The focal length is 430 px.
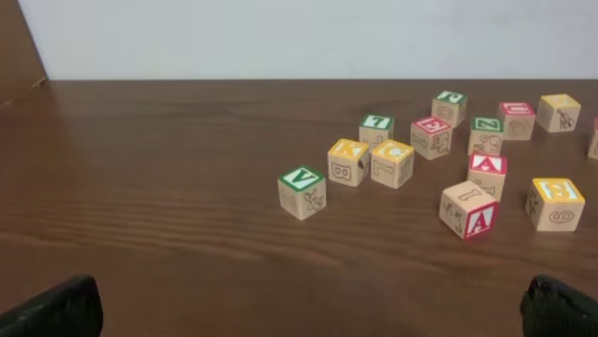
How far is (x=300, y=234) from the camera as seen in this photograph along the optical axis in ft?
1.160

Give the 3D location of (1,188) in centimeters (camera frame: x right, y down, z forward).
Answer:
(-30.6, 2.0, 44.6)

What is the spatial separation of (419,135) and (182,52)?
0.387m

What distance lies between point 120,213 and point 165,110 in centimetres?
21.2

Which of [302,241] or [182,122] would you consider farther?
[182,122]

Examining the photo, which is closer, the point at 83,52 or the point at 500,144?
the point at 500,144

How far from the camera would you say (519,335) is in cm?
26.5

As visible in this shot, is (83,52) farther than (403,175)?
Yes

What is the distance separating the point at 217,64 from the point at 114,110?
0.159 m

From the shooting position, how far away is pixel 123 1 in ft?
1.992

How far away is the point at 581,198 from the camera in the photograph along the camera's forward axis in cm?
31.7

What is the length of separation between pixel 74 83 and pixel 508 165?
63.8 centimetres

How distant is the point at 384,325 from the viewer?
10.94 inches

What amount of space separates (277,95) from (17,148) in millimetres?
324

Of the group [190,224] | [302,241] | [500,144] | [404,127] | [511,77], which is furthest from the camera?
[511,77]

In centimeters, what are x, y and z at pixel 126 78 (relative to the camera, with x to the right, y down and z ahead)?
(-27.3, -14.2, 67.7)

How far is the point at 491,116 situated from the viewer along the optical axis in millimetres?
490

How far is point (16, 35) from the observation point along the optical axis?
64.2cm

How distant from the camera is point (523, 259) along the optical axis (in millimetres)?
312

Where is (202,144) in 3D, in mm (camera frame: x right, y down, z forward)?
(-109, -27, 489)

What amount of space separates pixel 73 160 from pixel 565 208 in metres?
0.482

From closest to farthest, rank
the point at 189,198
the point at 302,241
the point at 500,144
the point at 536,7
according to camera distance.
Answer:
the point at 302,241 < the point at 189,198 < the point at 500,144 < the point at 536,7

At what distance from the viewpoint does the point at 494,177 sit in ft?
1.156
